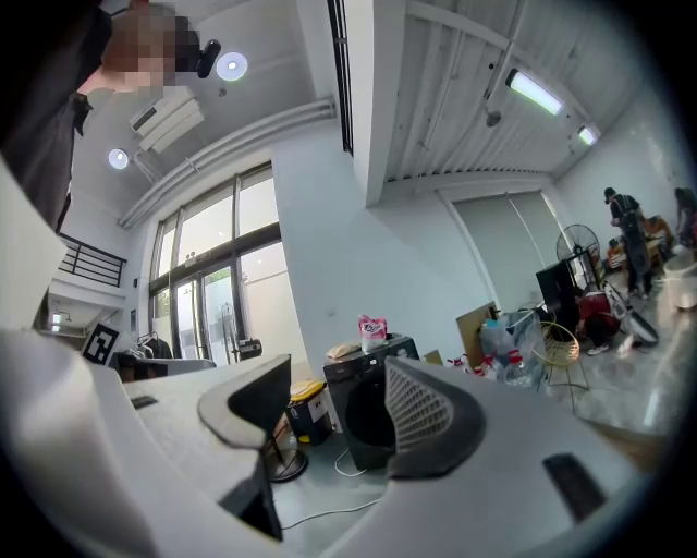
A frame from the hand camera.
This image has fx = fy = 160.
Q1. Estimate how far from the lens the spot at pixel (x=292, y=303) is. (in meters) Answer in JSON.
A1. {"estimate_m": 2.11}

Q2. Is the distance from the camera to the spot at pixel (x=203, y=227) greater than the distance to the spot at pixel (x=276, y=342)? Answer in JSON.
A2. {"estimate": true}

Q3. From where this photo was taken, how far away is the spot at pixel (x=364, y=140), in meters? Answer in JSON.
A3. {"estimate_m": 1.22}

